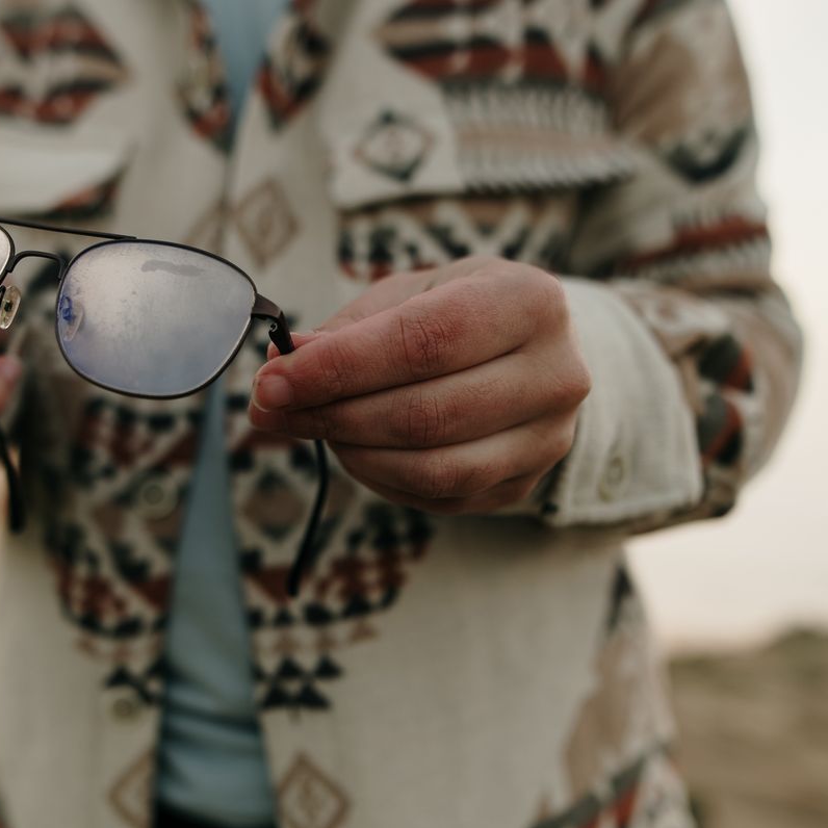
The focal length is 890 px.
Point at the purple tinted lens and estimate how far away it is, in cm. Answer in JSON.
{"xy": [151, 317], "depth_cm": 25.0}
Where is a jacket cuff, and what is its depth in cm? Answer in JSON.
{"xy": [624, 422], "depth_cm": 28.2}
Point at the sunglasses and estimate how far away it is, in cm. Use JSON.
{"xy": [96, 310], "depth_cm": 25.3}
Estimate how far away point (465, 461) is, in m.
0.227
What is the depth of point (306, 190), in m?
0.329
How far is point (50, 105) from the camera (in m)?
0.352
